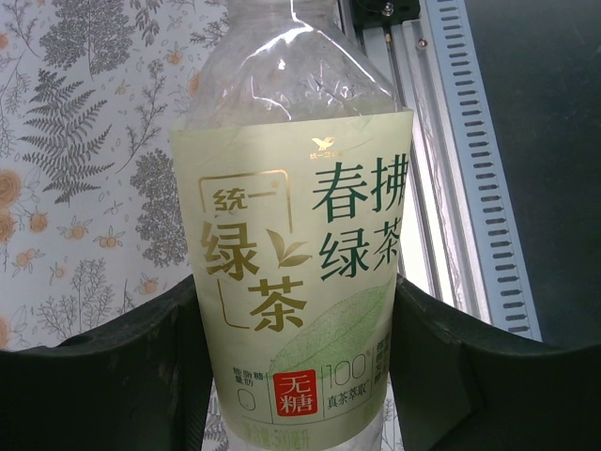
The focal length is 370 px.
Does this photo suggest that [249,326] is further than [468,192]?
No

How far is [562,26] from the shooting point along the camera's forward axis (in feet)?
1.242

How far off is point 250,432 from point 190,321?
39 mm

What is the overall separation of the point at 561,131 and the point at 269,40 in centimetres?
38.5

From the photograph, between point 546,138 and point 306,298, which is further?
point 546,138

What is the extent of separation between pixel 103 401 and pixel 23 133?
435 mm

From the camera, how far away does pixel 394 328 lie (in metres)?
0.115

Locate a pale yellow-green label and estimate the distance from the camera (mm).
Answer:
[292, 255], 88 mm

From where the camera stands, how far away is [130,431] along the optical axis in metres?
0.073

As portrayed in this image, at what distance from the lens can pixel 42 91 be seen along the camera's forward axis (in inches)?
15.59

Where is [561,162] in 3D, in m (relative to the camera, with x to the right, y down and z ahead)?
(0.256, -0.062, 0.353)

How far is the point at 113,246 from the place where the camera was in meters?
0.360

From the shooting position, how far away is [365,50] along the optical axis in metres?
0.386

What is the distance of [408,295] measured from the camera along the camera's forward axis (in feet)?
0.348

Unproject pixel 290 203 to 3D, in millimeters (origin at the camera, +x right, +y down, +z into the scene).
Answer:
(-1, -5, 84)

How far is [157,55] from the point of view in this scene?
1.301 ft

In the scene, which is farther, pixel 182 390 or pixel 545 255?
pixel 545 255
